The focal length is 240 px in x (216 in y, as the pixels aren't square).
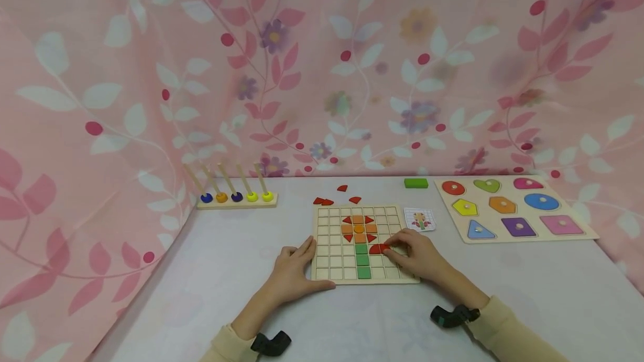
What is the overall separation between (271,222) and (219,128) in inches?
11.83

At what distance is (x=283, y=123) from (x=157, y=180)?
1.011ft

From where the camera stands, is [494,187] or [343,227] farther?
[494,187]

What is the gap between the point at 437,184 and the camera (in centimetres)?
68.5

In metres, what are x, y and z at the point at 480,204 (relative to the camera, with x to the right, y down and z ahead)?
(0.405, 0.067, 0.619)

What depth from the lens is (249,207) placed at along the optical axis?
0.672m

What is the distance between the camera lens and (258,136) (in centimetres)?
63.5

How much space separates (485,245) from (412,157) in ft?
0.991

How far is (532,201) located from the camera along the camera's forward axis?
2.008 feet

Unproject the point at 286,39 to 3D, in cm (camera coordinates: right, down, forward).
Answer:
(-7.1, -31.6, 49.1)

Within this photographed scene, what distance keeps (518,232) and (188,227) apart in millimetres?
794

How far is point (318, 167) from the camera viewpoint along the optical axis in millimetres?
743

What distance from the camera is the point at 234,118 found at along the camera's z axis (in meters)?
0.647

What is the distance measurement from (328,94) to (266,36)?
17.9cm

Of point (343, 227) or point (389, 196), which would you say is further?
point (389, 196)

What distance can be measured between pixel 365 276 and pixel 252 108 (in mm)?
503

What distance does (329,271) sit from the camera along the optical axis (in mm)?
519

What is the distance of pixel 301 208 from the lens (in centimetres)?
65.4

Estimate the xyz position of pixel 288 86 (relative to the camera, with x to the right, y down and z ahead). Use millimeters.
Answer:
(-74, -231, 536)

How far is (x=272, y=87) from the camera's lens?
551 millimetres
